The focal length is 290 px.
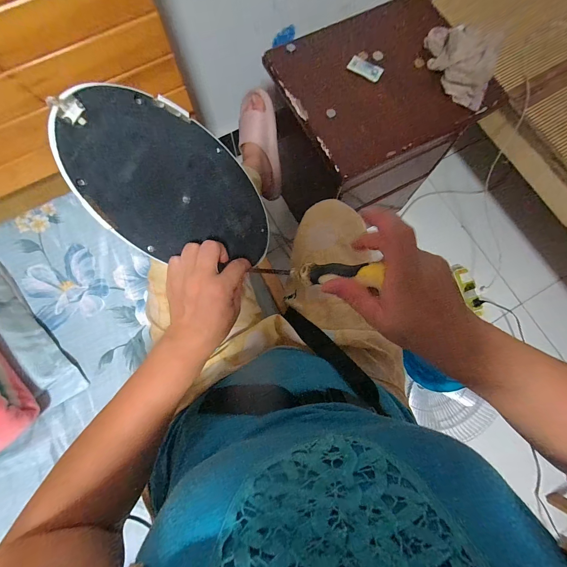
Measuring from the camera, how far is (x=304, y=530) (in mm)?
163

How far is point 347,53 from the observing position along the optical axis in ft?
2.023

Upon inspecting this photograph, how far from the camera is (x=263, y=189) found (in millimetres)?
765

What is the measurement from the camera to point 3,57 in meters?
0.410

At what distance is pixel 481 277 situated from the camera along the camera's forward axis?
1.000 meters

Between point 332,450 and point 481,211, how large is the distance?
3.364ft

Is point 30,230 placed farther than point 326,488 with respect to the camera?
Yes

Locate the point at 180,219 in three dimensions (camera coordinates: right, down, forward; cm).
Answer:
(-11.2, -6.8, 31.7)

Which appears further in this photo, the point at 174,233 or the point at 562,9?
the point at 562,9

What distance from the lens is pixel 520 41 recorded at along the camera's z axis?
0.715 m

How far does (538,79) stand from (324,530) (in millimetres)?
1009

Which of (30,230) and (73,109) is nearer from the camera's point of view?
(73,109)

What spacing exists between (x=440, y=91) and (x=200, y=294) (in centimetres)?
62.9

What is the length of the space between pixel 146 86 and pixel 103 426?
1.789 feet

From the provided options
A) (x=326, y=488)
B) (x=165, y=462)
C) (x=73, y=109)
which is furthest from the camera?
(x=165, y=462)

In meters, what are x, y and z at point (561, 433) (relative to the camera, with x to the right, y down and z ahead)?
(0.220, 0.119, 0.224)

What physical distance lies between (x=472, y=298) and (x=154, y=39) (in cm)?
100.5

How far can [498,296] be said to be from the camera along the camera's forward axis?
3.146 feet

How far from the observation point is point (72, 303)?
1.882 feet

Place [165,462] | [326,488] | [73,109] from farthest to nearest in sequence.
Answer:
[165,462]
[73,109]
[326,488]

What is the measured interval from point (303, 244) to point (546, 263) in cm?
86.6

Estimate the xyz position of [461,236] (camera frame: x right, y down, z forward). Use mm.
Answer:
(620, -160, 1018)

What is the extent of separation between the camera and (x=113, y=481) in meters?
0.242
